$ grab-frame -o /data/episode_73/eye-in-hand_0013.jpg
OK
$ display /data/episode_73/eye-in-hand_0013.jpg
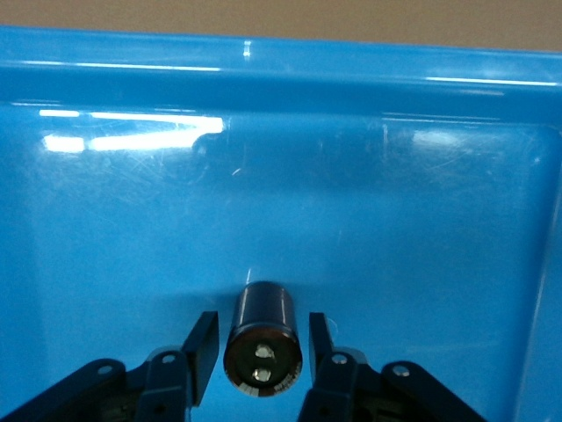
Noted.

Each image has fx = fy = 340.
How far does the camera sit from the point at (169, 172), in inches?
Estimated at 6.1 inches.
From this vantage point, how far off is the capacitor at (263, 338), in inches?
Depth: 5.0 inches.
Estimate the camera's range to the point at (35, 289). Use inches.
About 6.5 inches from the camera.
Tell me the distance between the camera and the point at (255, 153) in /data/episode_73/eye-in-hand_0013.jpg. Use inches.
About 6.2 inches.
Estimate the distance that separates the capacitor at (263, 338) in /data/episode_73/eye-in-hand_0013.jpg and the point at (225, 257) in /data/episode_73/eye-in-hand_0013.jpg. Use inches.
Somewhere around 2.0 inches.
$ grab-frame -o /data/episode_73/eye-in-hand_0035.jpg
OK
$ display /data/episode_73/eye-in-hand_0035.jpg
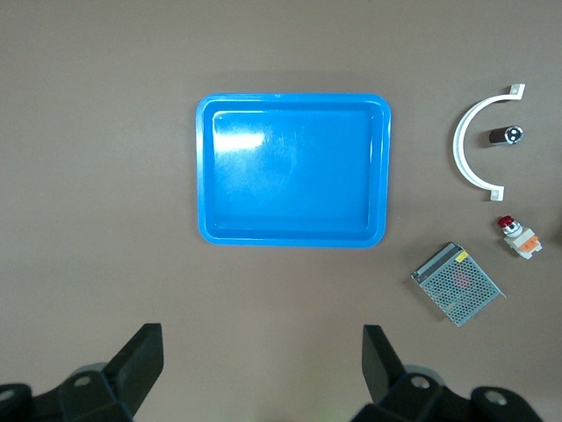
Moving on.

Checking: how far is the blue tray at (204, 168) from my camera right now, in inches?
About 23.7 inches.
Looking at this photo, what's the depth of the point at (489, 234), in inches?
Looks like 24.5 inches.
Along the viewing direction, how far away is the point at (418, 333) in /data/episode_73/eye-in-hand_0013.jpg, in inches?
Maybe 7.0 inches.
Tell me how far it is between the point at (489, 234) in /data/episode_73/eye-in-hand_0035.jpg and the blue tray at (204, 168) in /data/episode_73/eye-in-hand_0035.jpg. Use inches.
I'd say 21.0 inches.
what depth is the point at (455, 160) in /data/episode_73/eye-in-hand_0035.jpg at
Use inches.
The point at (455, 160) in /data/episode_73/eye-in-hand_0035.jpg sits about 23.8 inches away.
